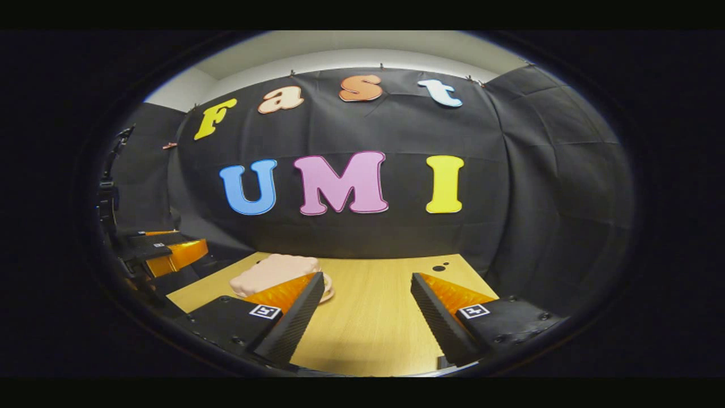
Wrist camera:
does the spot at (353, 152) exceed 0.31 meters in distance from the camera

Yes

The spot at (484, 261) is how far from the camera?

0.752 meters

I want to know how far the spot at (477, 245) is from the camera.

0.724 meters

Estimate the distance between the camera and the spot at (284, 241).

0.766 meters

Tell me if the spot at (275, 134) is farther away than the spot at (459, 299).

Yes

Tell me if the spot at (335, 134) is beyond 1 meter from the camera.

No

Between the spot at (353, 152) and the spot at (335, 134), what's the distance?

0.120 meters

